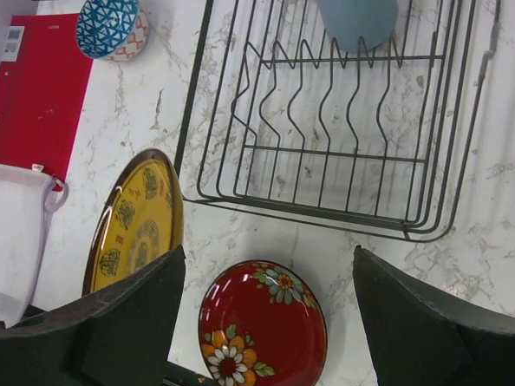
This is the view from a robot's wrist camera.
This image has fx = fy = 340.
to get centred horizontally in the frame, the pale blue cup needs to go left.
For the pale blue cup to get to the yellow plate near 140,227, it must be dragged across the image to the left.
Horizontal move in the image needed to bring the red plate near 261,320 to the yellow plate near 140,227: left.
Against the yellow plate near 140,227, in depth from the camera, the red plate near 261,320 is farther.
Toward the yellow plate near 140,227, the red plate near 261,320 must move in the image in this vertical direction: up.
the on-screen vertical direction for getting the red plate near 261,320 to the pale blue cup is up
